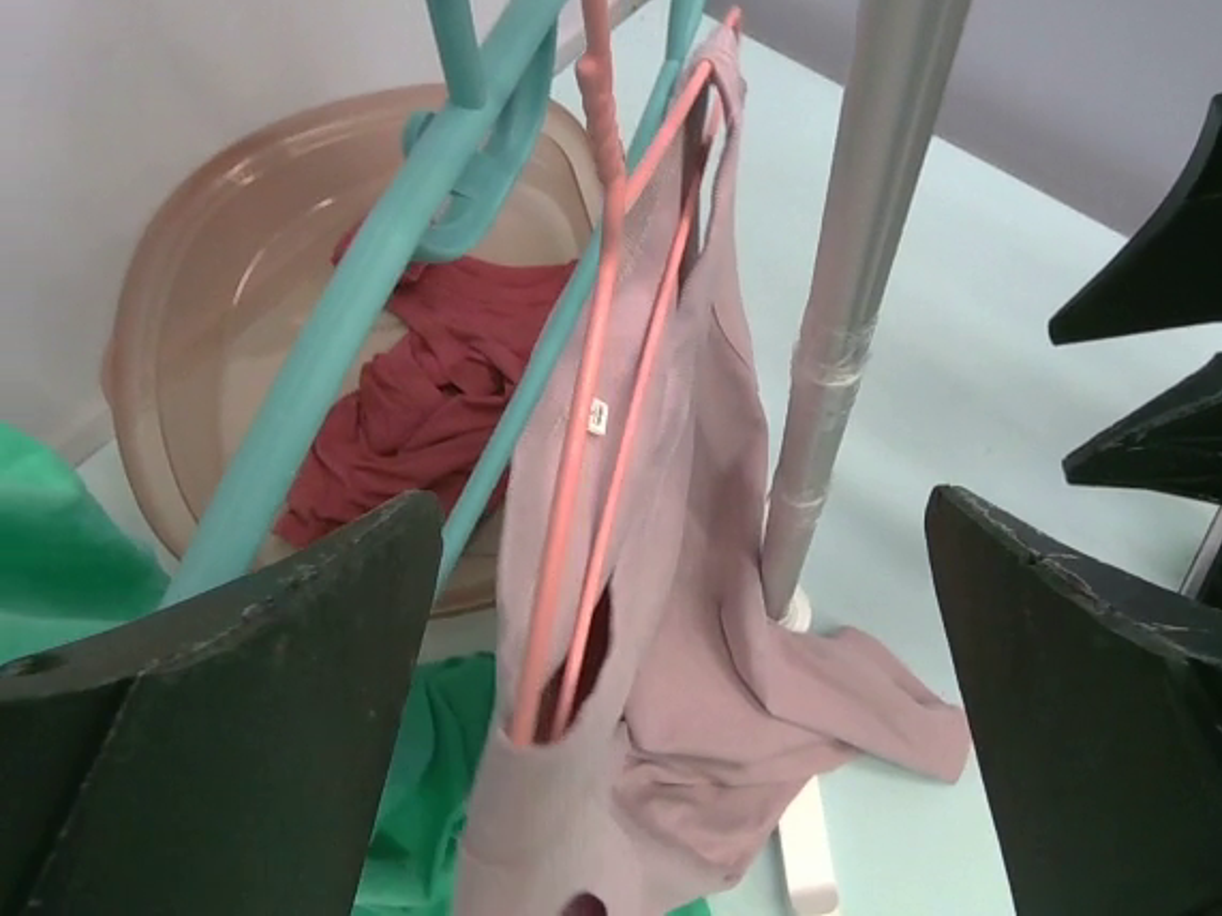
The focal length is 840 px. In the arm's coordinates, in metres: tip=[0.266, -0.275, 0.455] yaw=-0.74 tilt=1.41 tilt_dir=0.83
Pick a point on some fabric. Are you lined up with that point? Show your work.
Fabric: pixel (711, 711)
Spot straight below the gripper: (679, 776)
Gap right in the image ≈ 0.019 m
Gap up in the image ≈ 0.035 m
Image right, in the arm's axes = (cos(yaw), sin(yaw)) = (cos(-0.74), sin(-0.74)) = (0.738, -0.674)
Image up, in the arm's axes = (-sin(yaw), cos(yaw)) = (0.674, 0.738)
Move = gap right × image right + gap up × image up = 0.019 × (0.738, -0.674) + 0.035 × (0.674, 0.738) = (0.038, 0.013) m
New position = tip + move = (0.266, -0.275) + (0.038, 0.013) = (0.304, -0.262) m
Length of the move = √(0.038² + 0.013²) = 0.040 m
Lined up (within 0.02 m)? 0.040 ≥ 0.02, so no
